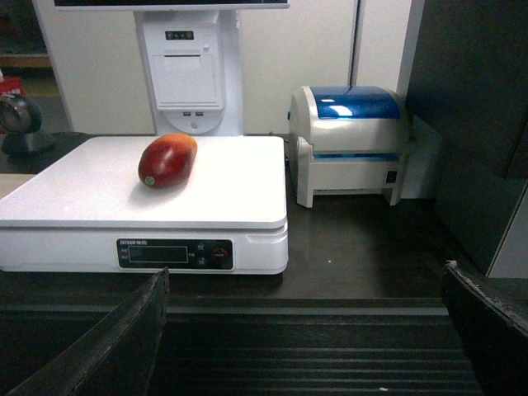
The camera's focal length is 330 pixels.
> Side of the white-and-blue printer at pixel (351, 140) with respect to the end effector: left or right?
right
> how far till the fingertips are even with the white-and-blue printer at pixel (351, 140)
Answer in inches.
16.0
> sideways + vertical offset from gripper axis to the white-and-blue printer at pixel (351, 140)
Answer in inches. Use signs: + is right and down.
[4.2, 3.8]
